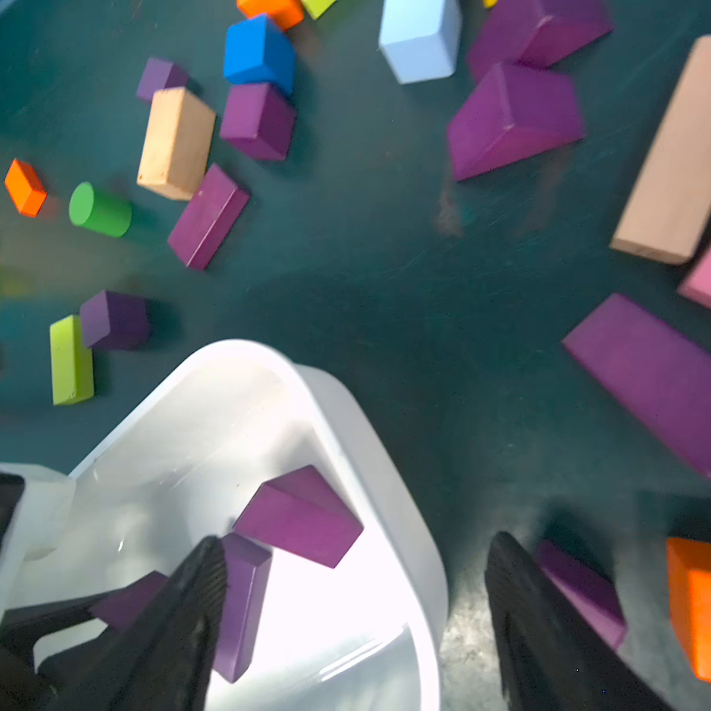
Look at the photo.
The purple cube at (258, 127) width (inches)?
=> Around 1.6 inches.
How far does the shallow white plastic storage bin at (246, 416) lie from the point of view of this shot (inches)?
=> Around 9.2 inches.
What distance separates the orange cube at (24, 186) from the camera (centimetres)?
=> Around 36.7 centimetres.
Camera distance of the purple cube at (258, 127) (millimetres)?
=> Around 226 millimetres.
